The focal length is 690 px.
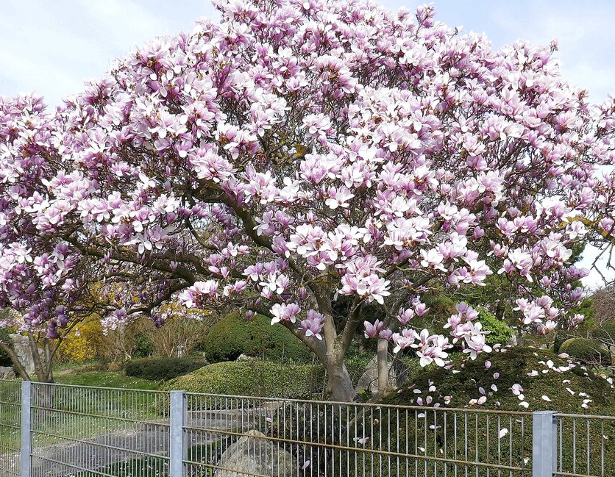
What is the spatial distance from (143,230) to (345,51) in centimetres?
263

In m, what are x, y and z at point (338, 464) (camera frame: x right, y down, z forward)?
(0.21, 1.53, 4.63)

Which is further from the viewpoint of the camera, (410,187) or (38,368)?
(38,368)

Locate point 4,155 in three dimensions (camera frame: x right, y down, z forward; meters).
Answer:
(-2.73, -0.75, 6.47)

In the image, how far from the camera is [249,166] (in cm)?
538

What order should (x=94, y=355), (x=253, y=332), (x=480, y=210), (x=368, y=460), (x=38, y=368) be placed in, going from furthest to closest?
(x=94, y=355) > (x=253, y=332) > (x=38, y=368) > (x=480, y=210) > (x=368, y=460)

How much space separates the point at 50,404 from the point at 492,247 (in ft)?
14.3

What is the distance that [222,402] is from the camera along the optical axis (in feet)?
15.2

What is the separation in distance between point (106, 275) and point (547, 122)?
4.50m

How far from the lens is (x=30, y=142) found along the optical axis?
6.38m

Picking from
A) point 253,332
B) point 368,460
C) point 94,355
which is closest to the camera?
point 368,460

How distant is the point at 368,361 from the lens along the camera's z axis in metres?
14.2

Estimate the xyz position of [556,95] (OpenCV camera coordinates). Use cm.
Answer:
(222, -128, 606)

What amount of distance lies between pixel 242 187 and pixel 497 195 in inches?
78.9

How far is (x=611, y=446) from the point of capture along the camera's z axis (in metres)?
4.64

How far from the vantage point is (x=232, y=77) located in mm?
5730

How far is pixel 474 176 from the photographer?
5.97 meters

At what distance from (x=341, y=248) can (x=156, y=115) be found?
1813 mm

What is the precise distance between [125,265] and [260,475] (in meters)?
4.17

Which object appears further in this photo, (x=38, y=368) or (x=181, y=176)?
(x=38, y=368)

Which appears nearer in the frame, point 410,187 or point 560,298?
point 410,187

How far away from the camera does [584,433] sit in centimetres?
474

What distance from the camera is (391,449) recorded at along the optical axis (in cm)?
497
